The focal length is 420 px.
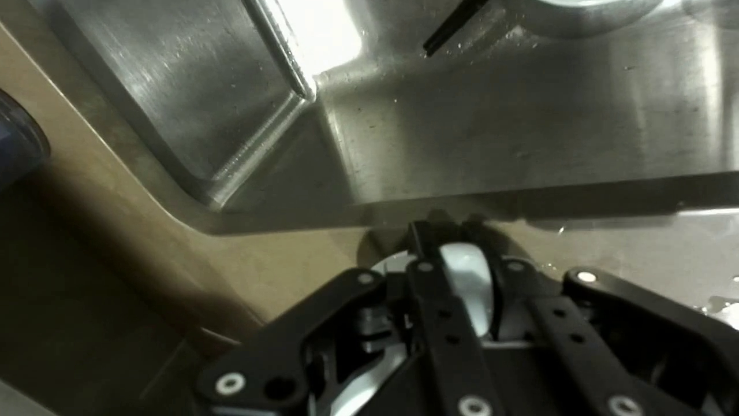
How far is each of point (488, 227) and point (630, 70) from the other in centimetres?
12.9

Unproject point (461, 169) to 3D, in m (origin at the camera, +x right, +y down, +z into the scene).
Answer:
(0.047, -0.021, 0.226)

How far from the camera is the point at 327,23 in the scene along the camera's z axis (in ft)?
1.116

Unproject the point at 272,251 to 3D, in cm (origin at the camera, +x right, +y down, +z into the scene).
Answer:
(-6.0, 2.6, 25.6)

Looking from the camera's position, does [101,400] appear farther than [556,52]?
Yes

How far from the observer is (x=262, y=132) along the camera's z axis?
0.334m

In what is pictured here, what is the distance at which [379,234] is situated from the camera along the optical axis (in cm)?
21.1

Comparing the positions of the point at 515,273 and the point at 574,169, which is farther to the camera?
the point at 574,169

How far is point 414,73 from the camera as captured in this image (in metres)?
0.335

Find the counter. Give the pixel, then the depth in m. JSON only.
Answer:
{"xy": [721, 300], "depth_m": 0.167}

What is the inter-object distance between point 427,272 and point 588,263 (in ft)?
0.303

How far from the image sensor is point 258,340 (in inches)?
3.73

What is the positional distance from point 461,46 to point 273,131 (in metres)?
0.158

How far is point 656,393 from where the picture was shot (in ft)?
0.249

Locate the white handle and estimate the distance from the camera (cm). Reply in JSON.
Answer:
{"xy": [470, 282], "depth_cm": 13.6}

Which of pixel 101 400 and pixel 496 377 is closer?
pixel 496 377

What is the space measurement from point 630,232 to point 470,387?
4.78 inches

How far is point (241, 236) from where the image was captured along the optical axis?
0.848ft

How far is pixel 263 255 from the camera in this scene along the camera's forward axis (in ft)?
0.863
